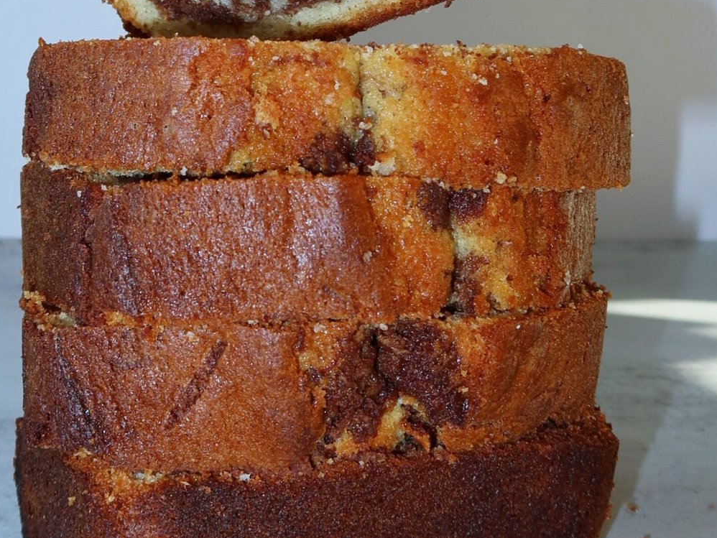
1. Please tell me the depth of point [177, 378] as seen from the camera. Measure in centimeters. No need to be exact.
33
2. Range to the stack of cake slice (centimeters)? No need to be exact.
33
3. Report the depth value at point [499, 368]. Measure in centimeters. No need to be exact.
34
4. Quick one: depth of point [115, 369] (centimeters)? No need to be exact.
33
5. Tell me the distance between the camera and point [414, 238]. Measure in centimeters. No need to be exact.
33
